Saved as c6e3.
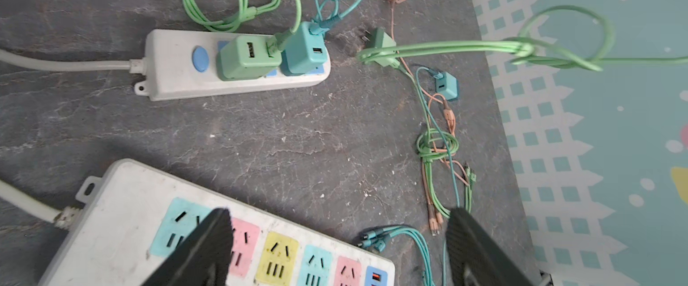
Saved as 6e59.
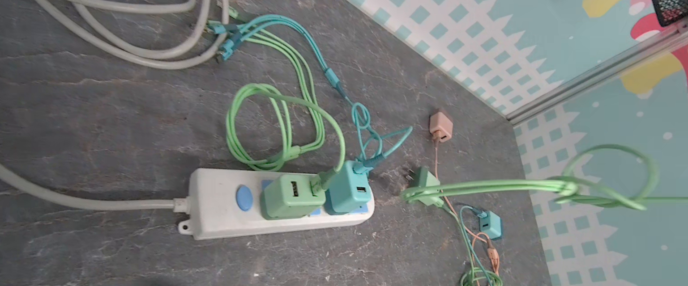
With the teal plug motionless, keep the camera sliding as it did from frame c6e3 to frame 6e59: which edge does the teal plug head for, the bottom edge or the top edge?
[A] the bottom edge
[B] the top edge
[A]
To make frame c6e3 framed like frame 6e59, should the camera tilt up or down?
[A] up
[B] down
[A]
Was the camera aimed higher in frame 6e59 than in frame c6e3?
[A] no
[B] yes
[B]
